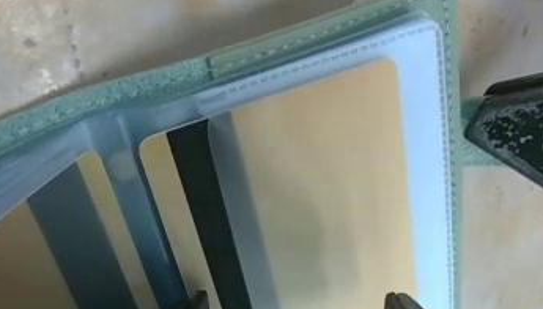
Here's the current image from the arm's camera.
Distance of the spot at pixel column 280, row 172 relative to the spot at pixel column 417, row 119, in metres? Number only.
0.033
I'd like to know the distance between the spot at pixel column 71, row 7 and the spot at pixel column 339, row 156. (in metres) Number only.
0.059
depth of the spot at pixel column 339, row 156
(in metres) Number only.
0.143
